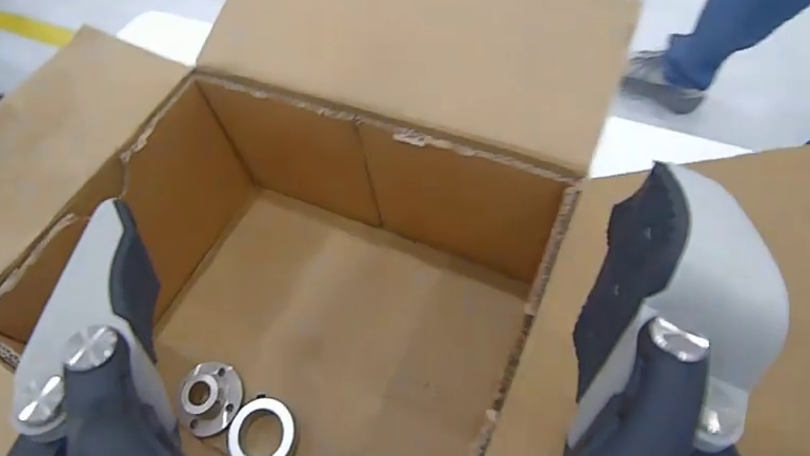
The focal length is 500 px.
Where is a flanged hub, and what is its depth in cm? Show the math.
Pixel: (209, 393)
Edge pixels: (211, 362), (211, 437)
Apparent span = 437 − 362 = 75 px
Actual span ≈ 5.5 cm
Distance = focal length × actual span ÷ apparent span = 500 × 5.5 ÷ 75 = 36.7 cm
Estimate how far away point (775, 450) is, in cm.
14.5
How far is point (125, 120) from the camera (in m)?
0.372
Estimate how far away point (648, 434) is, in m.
0.065
